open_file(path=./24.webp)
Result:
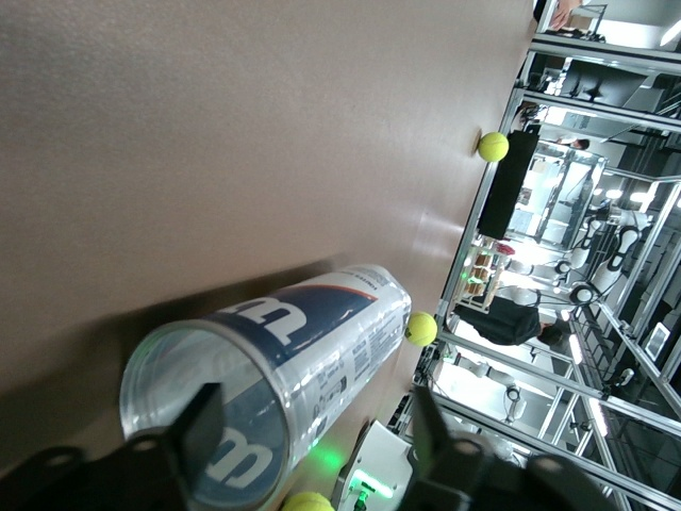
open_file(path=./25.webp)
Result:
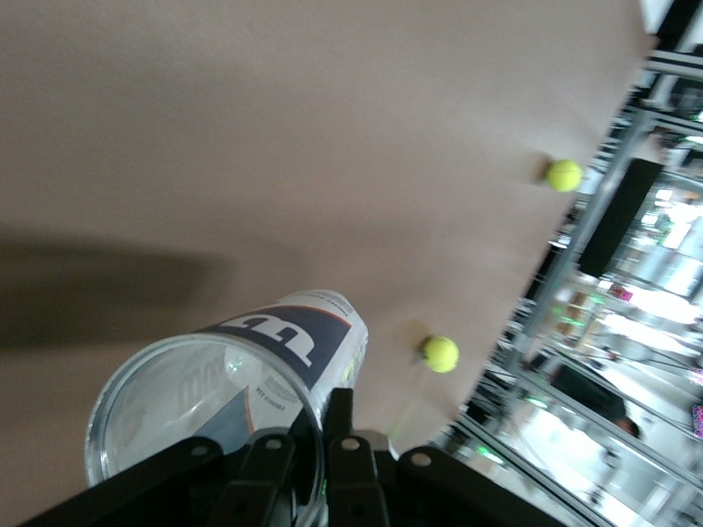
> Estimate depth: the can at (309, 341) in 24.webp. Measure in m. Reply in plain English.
0.177 metres.
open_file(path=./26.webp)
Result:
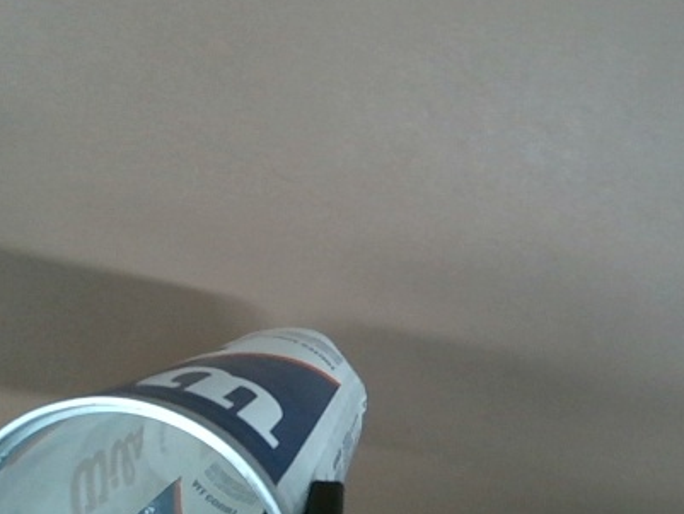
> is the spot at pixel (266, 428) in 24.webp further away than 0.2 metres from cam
No.
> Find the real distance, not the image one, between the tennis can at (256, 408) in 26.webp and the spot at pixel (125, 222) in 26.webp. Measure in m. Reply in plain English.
Roughly 0.232 metres in a straight line.
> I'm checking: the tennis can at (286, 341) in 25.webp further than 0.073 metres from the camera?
Yes.
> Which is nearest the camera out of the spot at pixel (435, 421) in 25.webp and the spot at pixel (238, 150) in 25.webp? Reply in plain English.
The spot at pixel (238, 150) in 25.webp is closer to the camera.
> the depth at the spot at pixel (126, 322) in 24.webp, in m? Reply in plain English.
Roughly 0.150 metres.
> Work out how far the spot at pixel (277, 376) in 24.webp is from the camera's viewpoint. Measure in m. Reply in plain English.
Its depth is about 0.150 metres.
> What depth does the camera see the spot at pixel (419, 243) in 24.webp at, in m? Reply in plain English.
About 0.681 metres.
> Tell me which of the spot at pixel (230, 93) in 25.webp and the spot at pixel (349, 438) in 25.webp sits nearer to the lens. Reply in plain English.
The spot at pixel (349, 438) in 25.webp sits closer.
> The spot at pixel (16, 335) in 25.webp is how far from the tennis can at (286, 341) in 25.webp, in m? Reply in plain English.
About 0.200 metres, straight-line.
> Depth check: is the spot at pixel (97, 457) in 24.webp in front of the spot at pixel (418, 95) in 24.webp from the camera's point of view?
Yes.
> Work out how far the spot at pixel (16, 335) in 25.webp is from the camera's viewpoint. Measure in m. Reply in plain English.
Around 0.253 metres.
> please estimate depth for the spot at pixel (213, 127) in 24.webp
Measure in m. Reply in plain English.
I'd say 0.159 metres.
